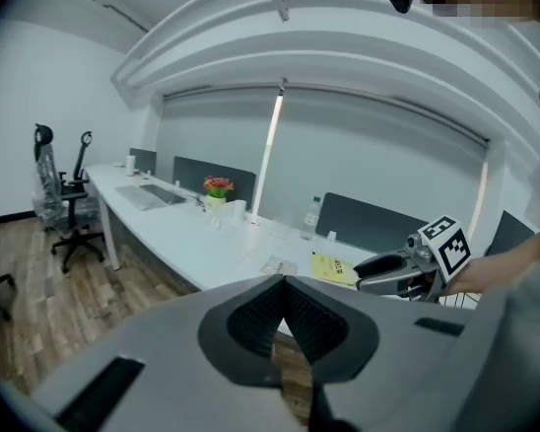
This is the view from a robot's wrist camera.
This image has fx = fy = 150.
The depth of pixel [264, 178] is 1161 millimeters.
Pixel [175, 134] is at a depth of 1499 millimeters.
The distance from the camera to pixel [183, 207] is 775 millimeters.
The range from the camera to pixel [341, 129] is 863 millimeters.
